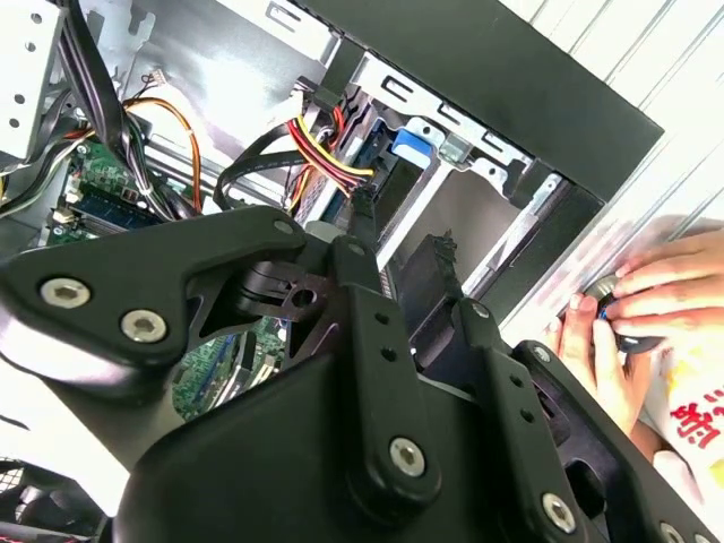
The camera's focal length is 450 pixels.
Depth check: is the spot at 263,429 in front of the spot at 636,259 from the camera's point of view? Answer: Yes
whats closer to the camera the spot at 480,231 or the spot at 273,325 Answer: The spot at 480,231
depth check: the spot at 336,412 vs the spot at 713,324, which is farther Answer: The spot at 713,324
The spot at 481,209: more than 45 centimeters from the lens or not? Answer: No
